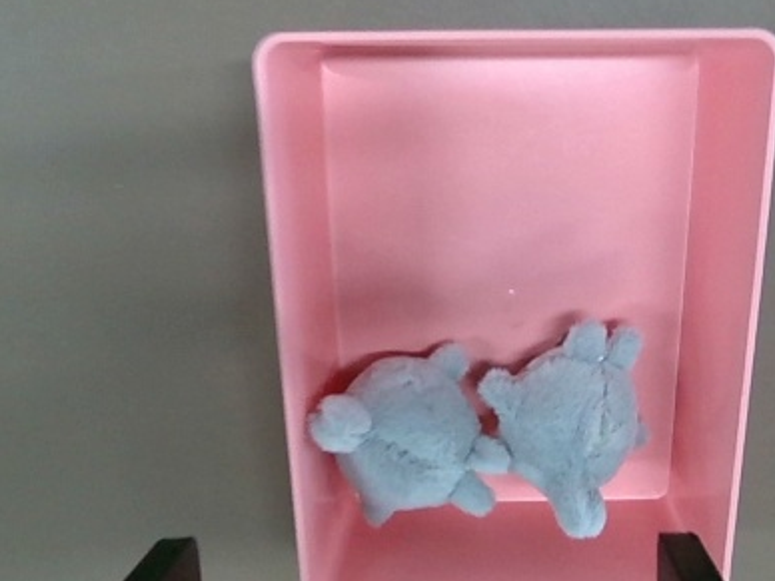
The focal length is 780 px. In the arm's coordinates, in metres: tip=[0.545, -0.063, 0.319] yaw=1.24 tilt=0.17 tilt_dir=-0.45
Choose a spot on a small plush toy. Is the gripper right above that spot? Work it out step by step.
Small plush toy: at (402, 432)
Going straight down, the gripper lands at: (466, 219)
Offset right in the image ≈ -0.037 m
Offset up in the image ≈ -0.109 m
Image right, in the arm's axes = (cos(yaw), sin(yaw)) = (cos(1.24), sin(1.24)) = (0.325, 0.946)
Image up, in the arm's axes = (-sin(yaw), cos(yaw)) = (-0.946, 0.325)
Move = offset right × image right + offset up × image up = -0.037 × (0.325, 0.946) + (-0.109) × (-0.946, 0.325) = (0.091, -0.070) m
Goal = tip + move = (0.545, -0.063) + (0.091, -0.070) = (0.636, -0.133) m
Length of the move = √(0.091² + (-0.070)²) = 0.115 m
Lined up (within 0.02 m)? 0.115 ≥ 0.02, so no
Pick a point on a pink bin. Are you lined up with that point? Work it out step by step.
Pink bin: at (478, 188)
Going straight down, the gripper lands at: (466, 219)
Offset right in the image ≈ 0.007 m
Offset up in the image ≈ 0.018 m
Image right, in the arm's axes = (cos(yaw), sin(yaw)) = (cos(1.24), sin(1.24)) = (0.325, 0.946)
Image up, in the arm's axes = (-sin(yaw), cos(yaw)) = (-0.946, 0.325)
Move = offset right × image right + offset up × image up = 0.007 × (0.325, 0.946) + 0.018 × (-0.946, 0.325) = (-0.015, 0.012) m
Goal = tip + move = (0.545, -0.063) + (-0.015, 0.012) = (0.530, -0.051) m
Length of the move = √((-0.015)² + 0.012²) = 0.019 m
Lined up (within 0.02 m)? 0.019 < 0.02, so yes
